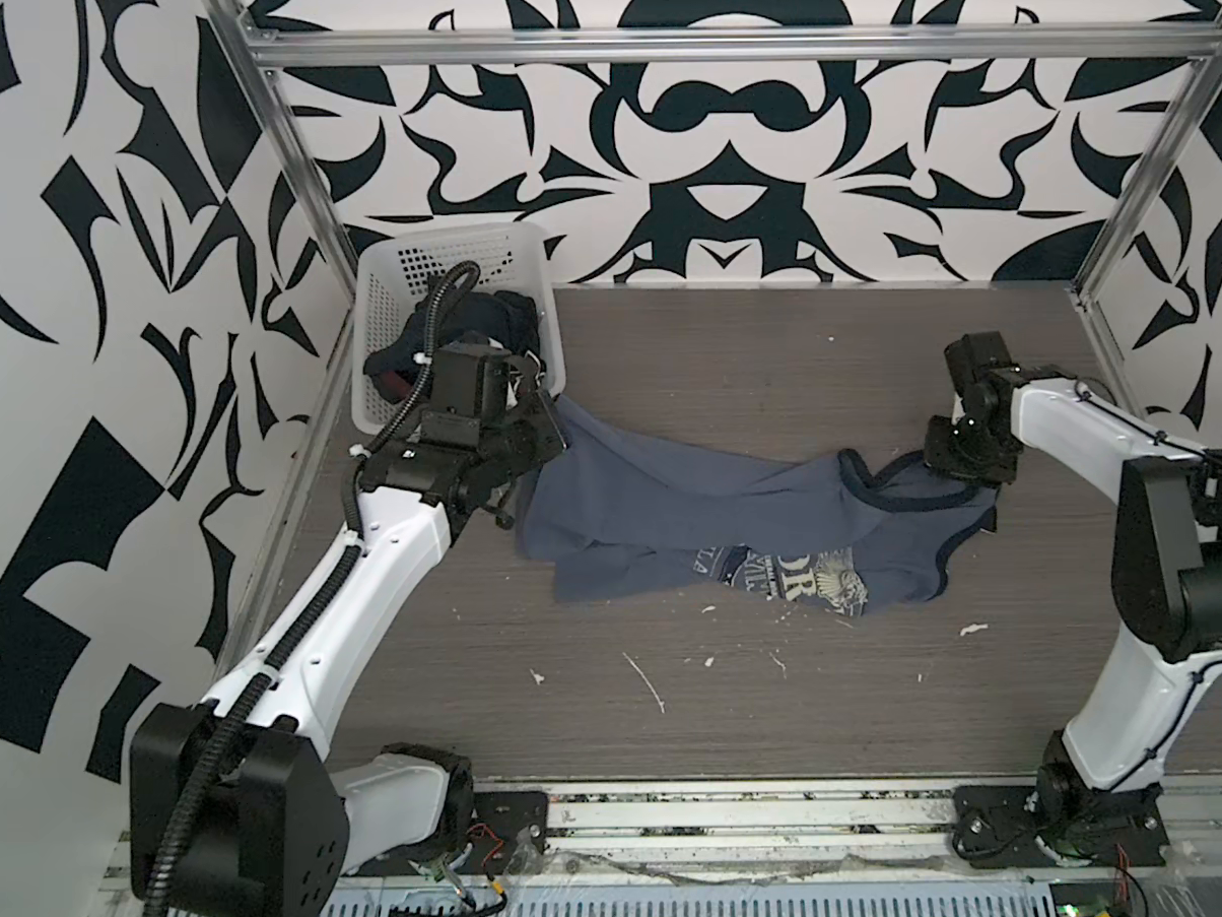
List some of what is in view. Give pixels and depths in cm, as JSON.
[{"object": "blue-grey tank top", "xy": [608, 509], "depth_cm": 90.0}, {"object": "white slotted cable duct", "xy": [779, 902], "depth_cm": 71.6}, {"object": "aluminium frame back crossbar", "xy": [260, 49], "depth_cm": 94.5}]
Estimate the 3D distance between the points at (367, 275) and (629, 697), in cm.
69.7
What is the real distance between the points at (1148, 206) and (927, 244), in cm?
31.2
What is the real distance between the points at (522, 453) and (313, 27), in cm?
64.2
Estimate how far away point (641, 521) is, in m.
0.90
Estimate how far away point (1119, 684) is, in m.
0.60
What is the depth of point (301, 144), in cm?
106.4
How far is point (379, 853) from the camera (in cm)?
73.7
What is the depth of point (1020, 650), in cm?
87.3
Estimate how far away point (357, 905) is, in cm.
71.4
